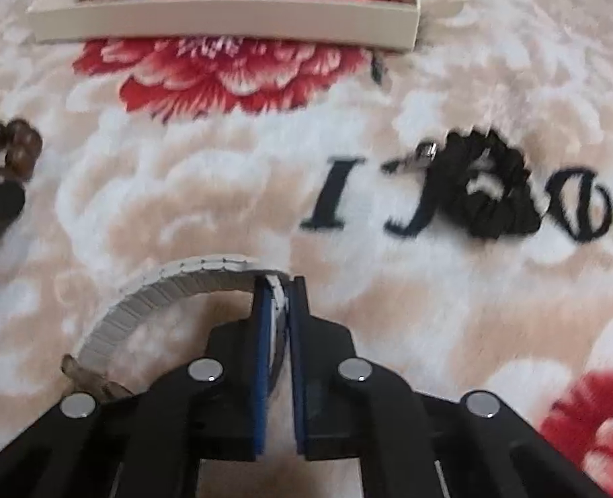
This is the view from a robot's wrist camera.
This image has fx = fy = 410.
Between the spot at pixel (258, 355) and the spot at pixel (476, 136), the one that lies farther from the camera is the spot at pixel (476, 136).
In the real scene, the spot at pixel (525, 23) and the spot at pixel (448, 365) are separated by 0.313 meters, point to point.
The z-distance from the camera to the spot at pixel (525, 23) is 0.290 meters.
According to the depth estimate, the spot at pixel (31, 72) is 0.260 meters from the camera.
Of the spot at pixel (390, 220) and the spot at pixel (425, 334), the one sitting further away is the spot at pixel (390, 220).
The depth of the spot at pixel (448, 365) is 0.143 meters.
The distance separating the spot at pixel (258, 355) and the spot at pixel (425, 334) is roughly 0.085 meters.
